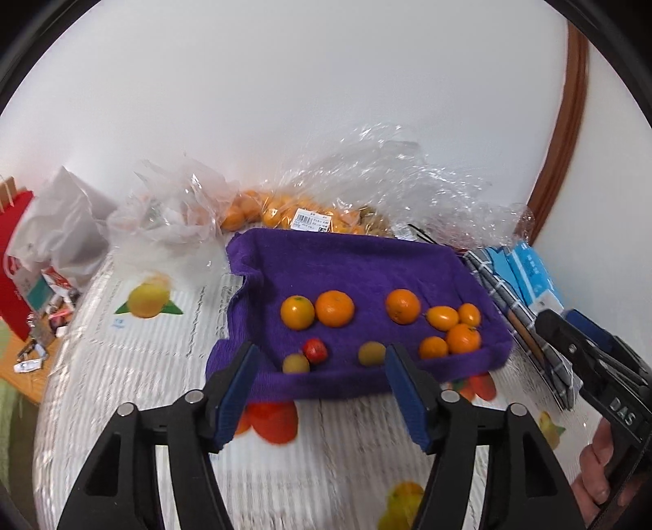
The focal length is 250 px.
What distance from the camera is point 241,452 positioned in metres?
0.159

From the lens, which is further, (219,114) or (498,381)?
(219,114)

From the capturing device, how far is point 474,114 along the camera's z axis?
36.6 cm

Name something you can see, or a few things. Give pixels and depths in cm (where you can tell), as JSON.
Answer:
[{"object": "red paper bag", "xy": [9, 292]}, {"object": "purple towel-lined tray", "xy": [354, 261], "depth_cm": 36.1}, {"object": "small red fruit", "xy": [315, 350], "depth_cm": 22.3}]

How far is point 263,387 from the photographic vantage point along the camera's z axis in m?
0.178

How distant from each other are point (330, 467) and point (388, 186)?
0.434 meters

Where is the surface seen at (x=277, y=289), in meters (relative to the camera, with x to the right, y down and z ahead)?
(-0.052, 0.007, 0.293)

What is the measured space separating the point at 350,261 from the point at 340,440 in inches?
9.57

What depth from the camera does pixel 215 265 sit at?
1.006 ft

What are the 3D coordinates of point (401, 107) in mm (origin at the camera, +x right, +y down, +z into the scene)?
(147, -325, 361)

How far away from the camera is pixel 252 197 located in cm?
39.8

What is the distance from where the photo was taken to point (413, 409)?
0.243 feet

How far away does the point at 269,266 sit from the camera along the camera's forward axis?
1.019 feet

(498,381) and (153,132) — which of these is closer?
(498,381)

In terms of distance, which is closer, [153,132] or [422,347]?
[422,347]

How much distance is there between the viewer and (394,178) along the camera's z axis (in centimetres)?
42.5

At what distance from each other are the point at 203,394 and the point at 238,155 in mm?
426

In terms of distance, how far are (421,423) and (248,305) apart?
19.3 centimetres
